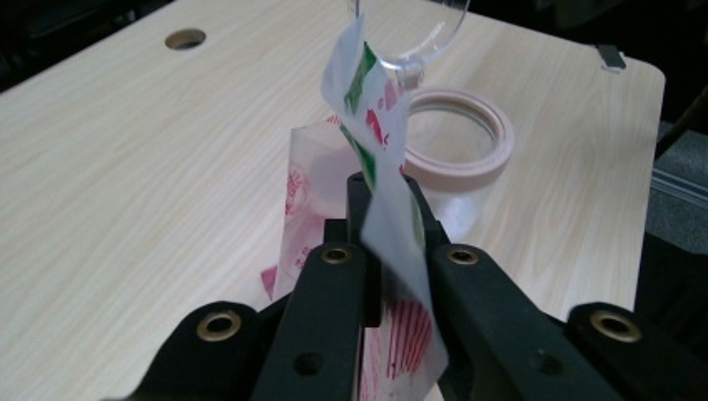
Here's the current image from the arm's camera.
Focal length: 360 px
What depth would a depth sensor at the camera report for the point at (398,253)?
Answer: 7.7 cm
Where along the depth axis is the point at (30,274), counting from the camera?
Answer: 25.9 cm
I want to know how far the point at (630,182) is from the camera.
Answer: 31.7 cm
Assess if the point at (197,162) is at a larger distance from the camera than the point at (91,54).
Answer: no
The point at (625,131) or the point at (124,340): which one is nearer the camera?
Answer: the point at (124,340)
